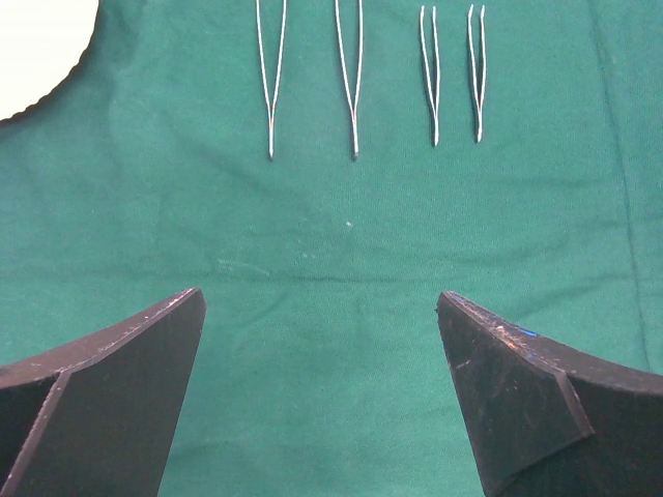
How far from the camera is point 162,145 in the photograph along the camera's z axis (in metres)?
0.253

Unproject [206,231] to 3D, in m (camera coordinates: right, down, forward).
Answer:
(-0.070, -0.013, 0.244)

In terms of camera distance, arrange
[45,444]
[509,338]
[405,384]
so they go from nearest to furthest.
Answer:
[45,444] < [509,338] < [405,384]

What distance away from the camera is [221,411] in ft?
0.739

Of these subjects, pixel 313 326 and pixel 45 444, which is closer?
pixel 45 444

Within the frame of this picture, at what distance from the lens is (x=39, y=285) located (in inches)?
9.18

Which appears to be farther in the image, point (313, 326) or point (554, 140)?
point (554, 140)

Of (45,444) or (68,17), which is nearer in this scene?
(45,444)

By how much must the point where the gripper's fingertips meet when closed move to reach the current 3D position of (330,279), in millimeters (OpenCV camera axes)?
(6, -2, 93)

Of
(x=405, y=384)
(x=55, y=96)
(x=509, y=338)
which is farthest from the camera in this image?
(x=55, y=96)

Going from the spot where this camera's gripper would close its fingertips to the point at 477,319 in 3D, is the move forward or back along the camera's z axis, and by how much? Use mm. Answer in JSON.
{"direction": "back", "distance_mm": 35}

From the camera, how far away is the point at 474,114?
10.57 inches

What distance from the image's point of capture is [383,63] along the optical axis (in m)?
0.272

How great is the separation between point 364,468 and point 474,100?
0.239 metres

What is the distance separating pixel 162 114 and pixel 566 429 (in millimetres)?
264

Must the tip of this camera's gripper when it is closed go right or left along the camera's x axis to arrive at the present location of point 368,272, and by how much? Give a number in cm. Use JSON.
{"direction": "right", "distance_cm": 2.8}

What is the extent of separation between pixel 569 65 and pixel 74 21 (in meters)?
0.329

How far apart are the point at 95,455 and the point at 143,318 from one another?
3.8 cm

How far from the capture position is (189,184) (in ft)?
0.817

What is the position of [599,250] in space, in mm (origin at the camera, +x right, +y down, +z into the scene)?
(175, -1, 254)

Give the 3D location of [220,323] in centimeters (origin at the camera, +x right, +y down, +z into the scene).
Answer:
(-6.0, 4.1, 23.4)

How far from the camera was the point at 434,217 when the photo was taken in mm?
253

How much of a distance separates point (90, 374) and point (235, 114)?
213 mm

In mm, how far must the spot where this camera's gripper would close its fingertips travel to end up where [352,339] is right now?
95

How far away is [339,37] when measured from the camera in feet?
0.891

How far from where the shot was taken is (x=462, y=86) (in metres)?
0.272

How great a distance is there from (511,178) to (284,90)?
0.518 ft
